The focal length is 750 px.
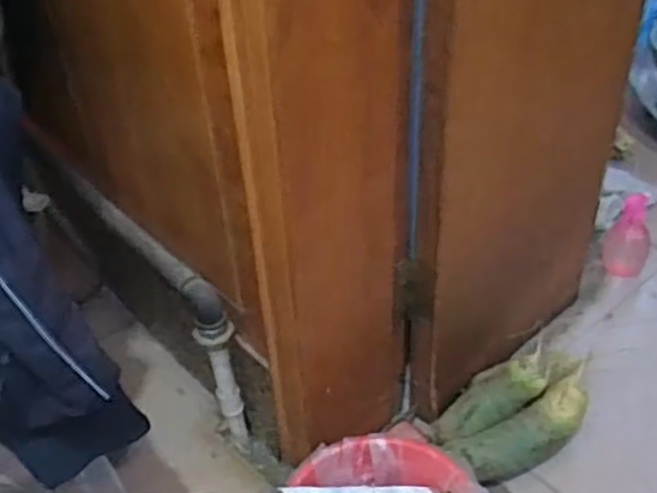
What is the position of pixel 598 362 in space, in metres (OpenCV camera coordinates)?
(0.433, 0.187, 1.192)

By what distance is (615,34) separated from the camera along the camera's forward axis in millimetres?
1044

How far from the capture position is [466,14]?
785mm

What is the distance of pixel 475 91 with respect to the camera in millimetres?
845

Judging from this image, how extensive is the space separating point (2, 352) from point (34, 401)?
2.89 inches

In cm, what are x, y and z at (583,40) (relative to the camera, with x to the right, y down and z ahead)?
(31.9, -25.7, 95.4)

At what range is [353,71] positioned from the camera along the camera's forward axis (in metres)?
0.755

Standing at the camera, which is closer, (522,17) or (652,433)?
(522,17)

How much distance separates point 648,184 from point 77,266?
1.164 meters

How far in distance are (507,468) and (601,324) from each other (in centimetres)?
39.4

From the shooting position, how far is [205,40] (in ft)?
2.405

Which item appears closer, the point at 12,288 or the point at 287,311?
the point at 12,288

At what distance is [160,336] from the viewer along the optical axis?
51.41 inches

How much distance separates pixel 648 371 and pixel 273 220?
710 mm

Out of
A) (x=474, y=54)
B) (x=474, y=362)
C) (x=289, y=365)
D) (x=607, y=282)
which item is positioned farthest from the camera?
(x=607, y=282)

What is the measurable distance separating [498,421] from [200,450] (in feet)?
1.454

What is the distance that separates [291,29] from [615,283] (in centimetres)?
91.9

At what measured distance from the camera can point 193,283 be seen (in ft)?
3.090

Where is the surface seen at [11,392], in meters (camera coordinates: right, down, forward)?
(-0.322, 0.149, 0.756)

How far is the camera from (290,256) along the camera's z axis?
792mm

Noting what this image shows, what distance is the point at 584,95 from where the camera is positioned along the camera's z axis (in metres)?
1.055

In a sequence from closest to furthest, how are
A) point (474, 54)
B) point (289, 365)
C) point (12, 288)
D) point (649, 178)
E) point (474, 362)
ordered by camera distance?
1. point (12, 288)
2. point (474, 54)
3. point (289, 365)
4. point (474, 362)
5. point (649, 178)

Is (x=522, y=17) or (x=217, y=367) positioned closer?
(x=522, y=17)
